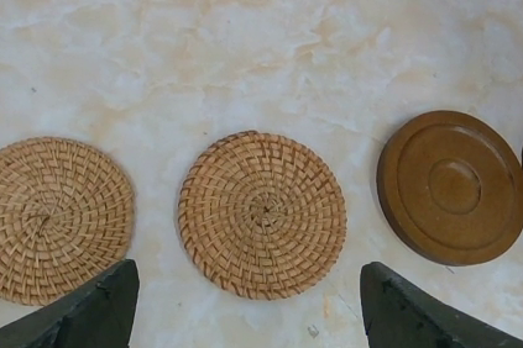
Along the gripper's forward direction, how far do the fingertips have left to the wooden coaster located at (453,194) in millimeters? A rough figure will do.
Roughly 142 millimetres.

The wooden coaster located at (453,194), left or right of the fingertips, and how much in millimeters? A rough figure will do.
Around 139 millimetres to the right.

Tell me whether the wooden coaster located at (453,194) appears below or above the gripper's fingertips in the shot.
The wooden coaster located at (453,194) appears above the gripper's fingertips in the shot.

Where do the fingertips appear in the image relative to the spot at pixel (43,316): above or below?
In the image, the fingertips are above the spot at pixel (43,316).

